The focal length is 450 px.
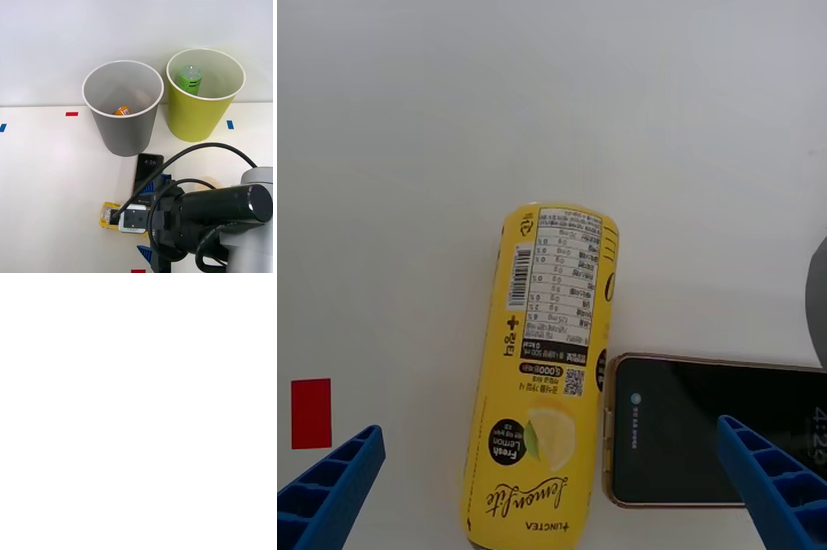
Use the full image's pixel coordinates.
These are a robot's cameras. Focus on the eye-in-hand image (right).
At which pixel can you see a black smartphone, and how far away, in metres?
[680, 431], 0.237 metres

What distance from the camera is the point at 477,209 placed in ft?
0.903

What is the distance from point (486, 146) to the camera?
0.938 ft

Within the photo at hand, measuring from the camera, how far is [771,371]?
26.0 cm

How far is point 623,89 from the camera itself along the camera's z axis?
0.320 meters

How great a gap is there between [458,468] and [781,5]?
42.5 cm

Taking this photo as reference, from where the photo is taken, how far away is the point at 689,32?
1.136 feet

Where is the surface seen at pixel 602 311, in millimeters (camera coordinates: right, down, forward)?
(24, 18, 217)

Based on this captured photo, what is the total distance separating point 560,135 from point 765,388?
20.1cm

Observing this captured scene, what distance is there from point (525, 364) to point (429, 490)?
3.91 inches

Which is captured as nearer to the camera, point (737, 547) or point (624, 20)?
point (737, 547)

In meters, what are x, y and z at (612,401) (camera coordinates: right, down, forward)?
(0.032, 0.067, 0.232)

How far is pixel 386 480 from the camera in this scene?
23.1cm

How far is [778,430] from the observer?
0.253 meters

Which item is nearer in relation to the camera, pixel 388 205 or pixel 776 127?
pixel 388 205

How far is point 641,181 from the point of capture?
1.012ft

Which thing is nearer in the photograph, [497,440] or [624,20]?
[497,440]

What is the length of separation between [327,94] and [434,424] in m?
0.202

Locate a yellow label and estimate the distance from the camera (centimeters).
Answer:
[546, 394], 19.7 centimeters
